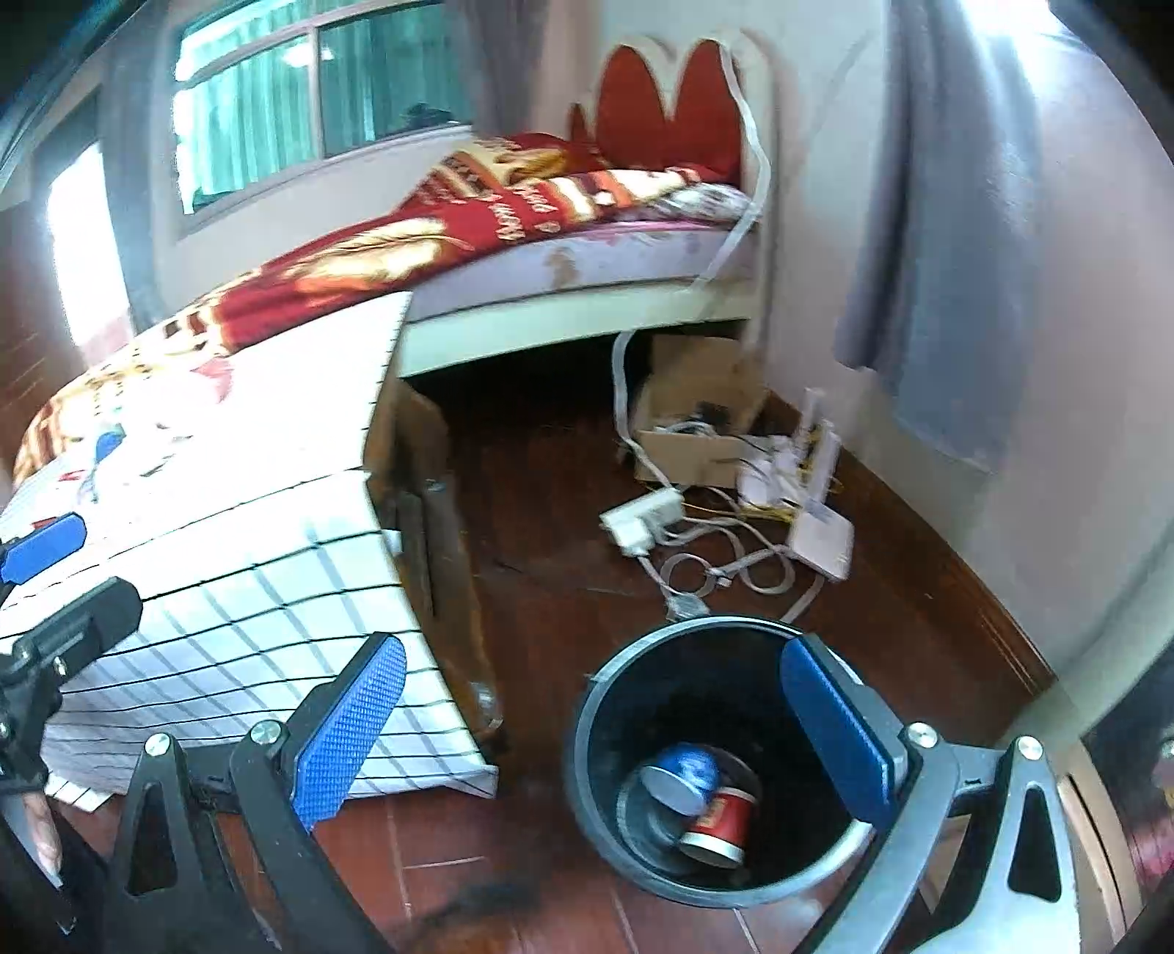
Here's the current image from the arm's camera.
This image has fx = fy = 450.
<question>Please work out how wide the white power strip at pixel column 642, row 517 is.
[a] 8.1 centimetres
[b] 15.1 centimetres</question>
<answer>[a]</answer>
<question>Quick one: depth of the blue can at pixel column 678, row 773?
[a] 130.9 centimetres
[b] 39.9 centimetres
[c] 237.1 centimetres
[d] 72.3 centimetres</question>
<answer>[b]</answer>
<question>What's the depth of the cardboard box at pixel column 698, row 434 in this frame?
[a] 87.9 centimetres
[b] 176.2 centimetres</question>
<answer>[a]</answer>
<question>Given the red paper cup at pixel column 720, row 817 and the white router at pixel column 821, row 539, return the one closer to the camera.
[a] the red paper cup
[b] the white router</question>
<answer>[a]</answer>
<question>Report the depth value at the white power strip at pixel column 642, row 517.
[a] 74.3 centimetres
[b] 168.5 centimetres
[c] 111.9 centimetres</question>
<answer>[a]</answer>
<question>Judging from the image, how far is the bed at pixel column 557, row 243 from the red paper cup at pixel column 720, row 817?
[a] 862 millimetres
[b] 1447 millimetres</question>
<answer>[a]</answer>
